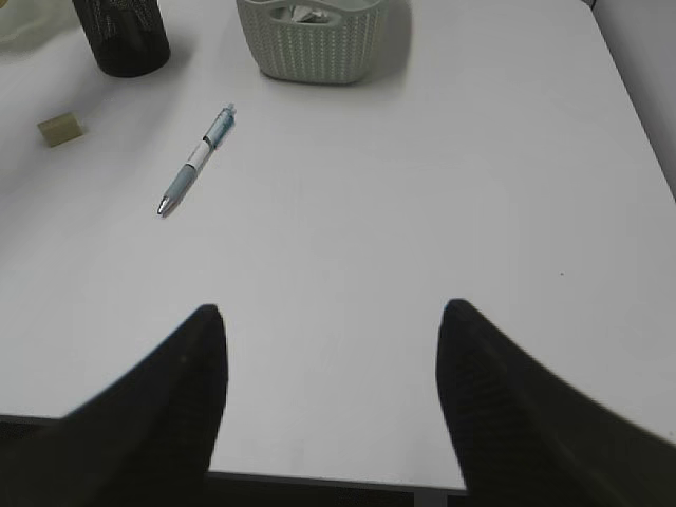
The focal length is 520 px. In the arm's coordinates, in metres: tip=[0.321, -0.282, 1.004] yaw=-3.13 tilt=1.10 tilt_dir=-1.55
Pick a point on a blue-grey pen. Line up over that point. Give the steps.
Blue-grey pen: pixel (212, 139)
Where the gripper would land: below the picture
Offset right in the picture ≈ -0.110 m
Offset up in the picture ≈ 0.313 m
Picture right, in the arm's axes = (cos(yaw), sin(yaw)) = (cos(-3.13), sin(-3.13)) = (-1.000, -0.012)
Picture up, in the arm's axes = (-sin(yaw), cos(yaw)) = (0.012, -1.000)
Move = offset right · picture right + offset up · picture up = -0.110 · (-1.000, -0.012) + 0.313 · (0.012, -1.000) = (0.114, -0.312) m
Goal = tip + move = (0.321, -0.282) + (0.114, -0.312) = (0.435, -0.594) m
Length of the move = √(0.114² + (-0.312)²) = 0.332 m
Lined up to begin with (within 0.02 m)? 0.332 ≥ 0.02, so no
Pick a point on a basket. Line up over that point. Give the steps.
Basket: pixel (334, 52)
Where the gripper would land: below the picture
Offset right in the picture ≈ 0.004 m
Offset up in the picture ≈ 0.392 m
Picture right, in the arm's axes = (cos(yaw), sin(yaw)) = (cos(-3.13), sin(-3.13)) = (-1.000, -0.012)
Picture up, in the arm's axes = (-sin(yaw), cos(yaw)) = (0.012, -1.000)
Move = offset right · picture right + offset up · picture up = 0.004 · (-1.000, -0.012) + 0.392 · (0.012, -1.000) = (0.001, -0.392) m
Goal = tip + move = (0.321, -0.282) + (0.001, -0.392) = (0.322, -0.674) m
Length of the move = √(0.001² + (-0.392)²) = 0.392 m
Lined up to begin with (within 0.02 m)? 0.392 ≥ 0.02, so no
